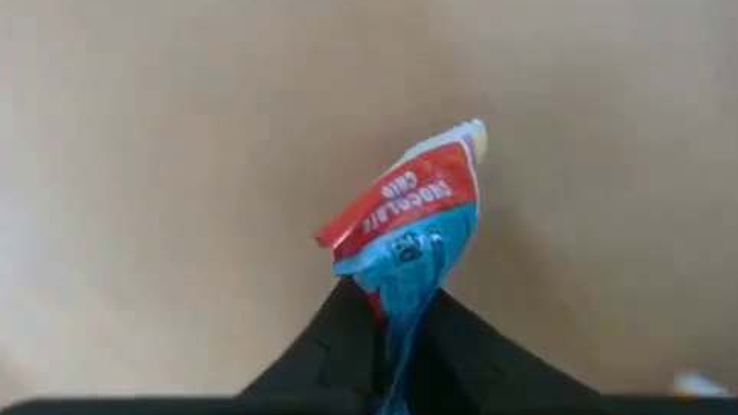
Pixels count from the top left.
How far back from the lens is the spot at pixel x=170, y=247? I need it in centimetres. -> 12.0 centimeters
At what distance from the camera does the spot at pixel x=182, y=189 appear? I need it in centimetres. -> 11.3 centimeters
Estimate the distance between the camera and the spot at pixel x=343, y=258. I need it in centimetres. -> 8.4 centimeters
Measure the spot at pixel x=521, y=242 to the spot at pixel x=555, y=101, straight line. I need it in centimetres. -> 3.4 centimeters
How far from the camera would you say the spot at pixel x=525, y=179 is? I need it in centimetres. -> 11.6 centimeters
